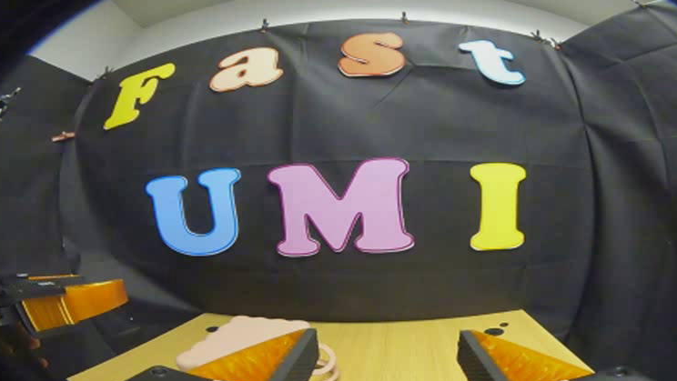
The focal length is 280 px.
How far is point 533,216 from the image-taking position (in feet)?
2.099

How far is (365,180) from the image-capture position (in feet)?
2.271

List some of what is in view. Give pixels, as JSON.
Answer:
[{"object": "suitcase", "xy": [235, 336]}]

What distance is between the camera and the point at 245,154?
739 mm

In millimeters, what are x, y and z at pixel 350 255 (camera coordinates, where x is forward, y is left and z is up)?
(706, -31, -193)

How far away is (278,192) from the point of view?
2.391ft

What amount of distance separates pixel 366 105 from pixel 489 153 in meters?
0.357

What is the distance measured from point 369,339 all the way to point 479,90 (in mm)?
843

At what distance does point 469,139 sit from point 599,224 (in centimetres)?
55.9

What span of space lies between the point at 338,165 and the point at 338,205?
113mm

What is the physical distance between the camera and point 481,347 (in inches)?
3.75

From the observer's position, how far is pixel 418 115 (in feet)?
2.232

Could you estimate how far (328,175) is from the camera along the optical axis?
70.6cm

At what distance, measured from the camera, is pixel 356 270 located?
70.6cm

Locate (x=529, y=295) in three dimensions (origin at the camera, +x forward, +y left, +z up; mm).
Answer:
(643, -590, -348)
